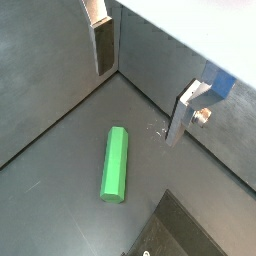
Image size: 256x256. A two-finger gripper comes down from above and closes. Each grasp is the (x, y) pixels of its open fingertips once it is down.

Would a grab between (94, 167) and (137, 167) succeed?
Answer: Yes

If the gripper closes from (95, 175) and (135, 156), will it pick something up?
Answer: Yes

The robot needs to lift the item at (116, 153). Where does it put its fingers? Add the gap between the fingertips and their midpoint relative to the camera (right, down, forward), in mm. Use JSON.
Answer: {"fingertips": [[100, 164], [132, 168]], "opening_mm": 61, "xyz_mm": [-17, 53, 298]}

